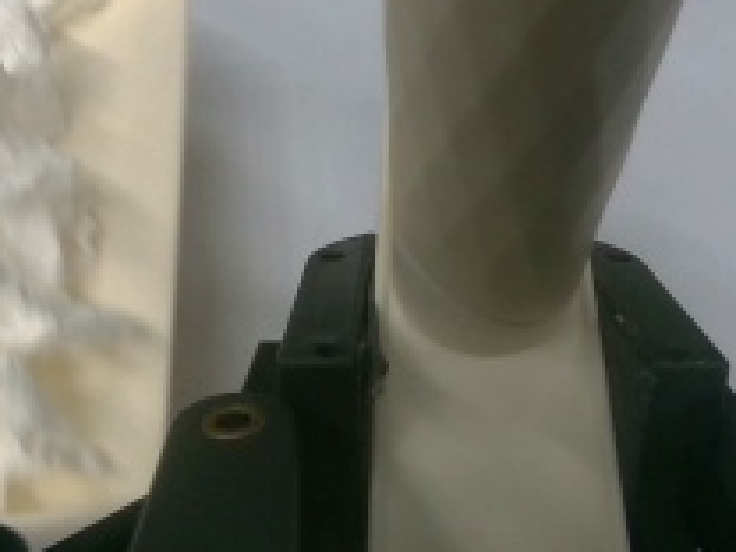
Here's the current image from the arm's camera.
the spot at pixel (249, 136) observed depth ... 26.3 centimetres
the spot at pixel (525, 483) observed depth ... 7.7 centimetres
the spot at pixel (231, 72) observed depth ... 27.9 centimetres
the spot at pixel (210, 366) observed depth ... 21.9 centimetres
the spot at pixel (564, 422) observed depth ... 8.1 centimetres
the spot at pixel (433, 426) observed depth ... 8.2 centimetres
